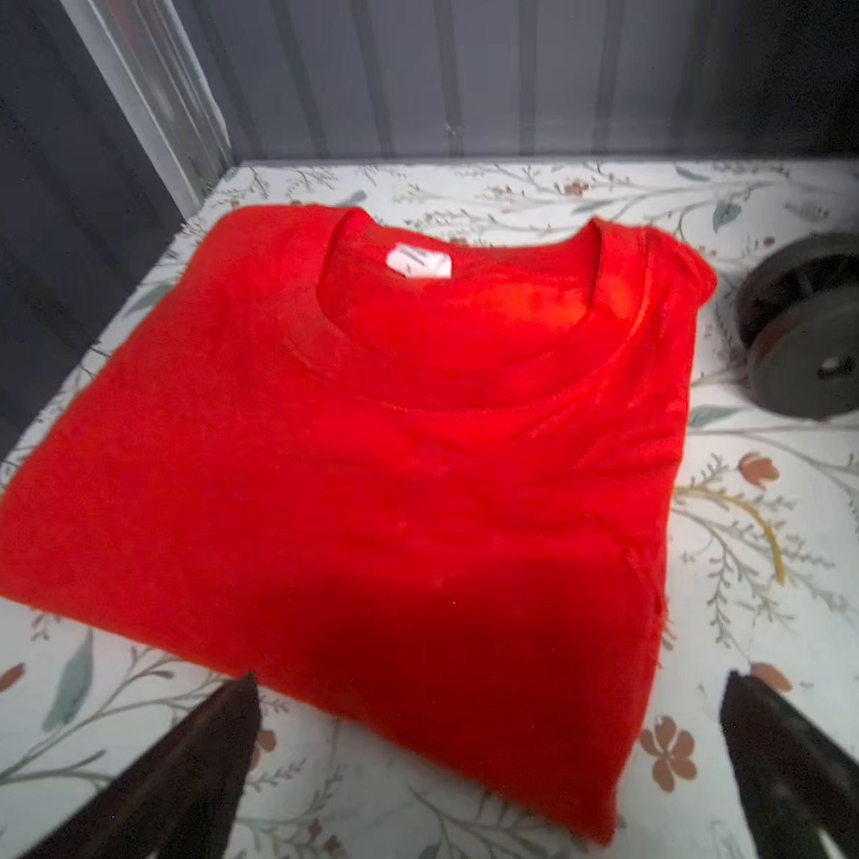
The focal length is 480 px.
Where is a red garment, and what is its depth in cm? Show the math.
Position in the image: (347, 490)
Edges: (294, 696), (480, 248)
Size in the image = √((480 - 294)² + (696 - 248)²) = 485 px
Real size ≈ 19.2 cm
Depth = focal length × real size / size in the image = 480 × 19.2 / 485 = 19.0 cm
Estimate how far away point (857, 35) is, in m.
0.307
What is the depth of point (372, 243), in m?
0.252
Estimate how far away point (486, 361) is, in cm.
20.9
